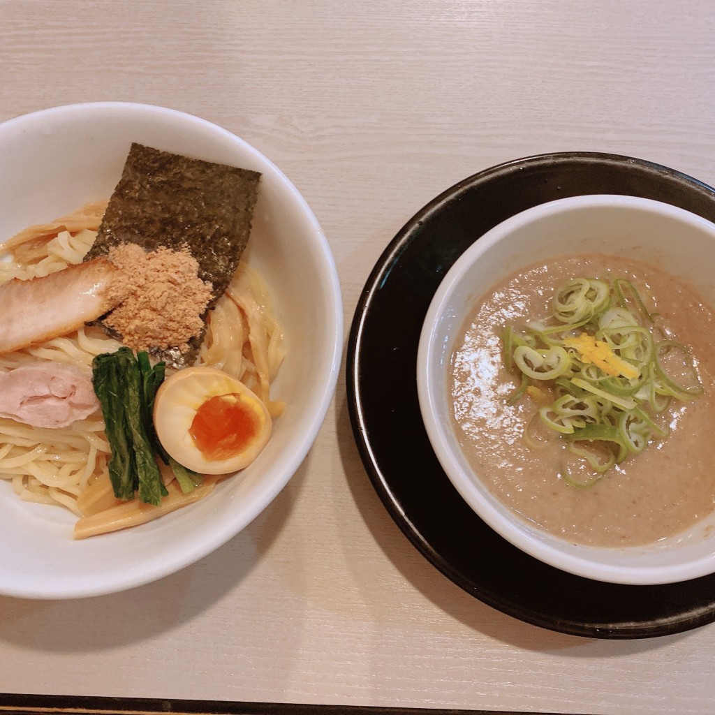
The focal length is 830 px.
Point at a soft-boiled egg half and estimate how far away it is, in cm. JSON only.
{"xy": [209, 420], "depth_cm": 32.6}
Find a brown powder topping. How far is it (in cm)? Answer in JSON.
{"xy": [156, 297], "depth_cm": 33.8}
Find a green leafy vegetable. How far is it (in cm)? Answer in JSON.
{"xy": [129, 422], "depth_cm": 33.3}
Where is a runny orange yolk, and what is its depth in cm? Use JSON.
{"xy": [225, 426], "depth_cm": 32.8}
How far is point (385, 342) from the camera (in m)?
0.355
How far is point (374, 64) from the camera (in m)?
0.414
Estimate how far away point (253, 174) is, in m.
0.332
